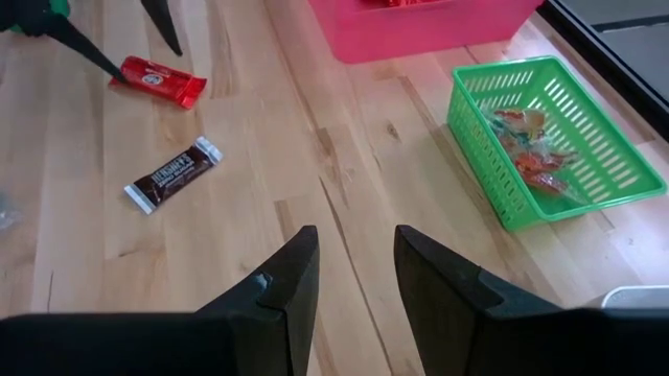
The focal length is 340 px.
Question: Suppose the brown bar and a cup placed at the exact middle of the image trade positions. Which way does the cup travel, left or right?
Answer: left

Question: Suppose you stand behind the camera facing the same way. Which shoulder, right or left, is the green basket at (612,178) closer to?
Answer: right

